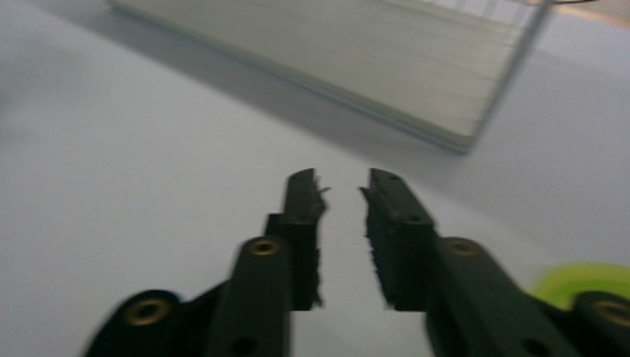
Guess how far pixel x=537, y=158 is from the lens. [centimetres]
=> 21.9 centimetres
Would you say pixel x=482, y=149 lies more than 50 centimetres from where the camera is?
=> No
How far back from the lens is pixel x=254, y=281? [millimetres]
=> 61 millimetres
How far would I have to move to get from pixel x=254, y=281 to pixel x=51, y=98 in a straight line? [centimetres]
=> 31.0 centimetres
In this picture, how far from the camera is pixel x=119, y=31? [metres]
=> 0.327 metres
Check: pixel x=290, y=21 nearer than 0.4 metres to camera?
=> Yes
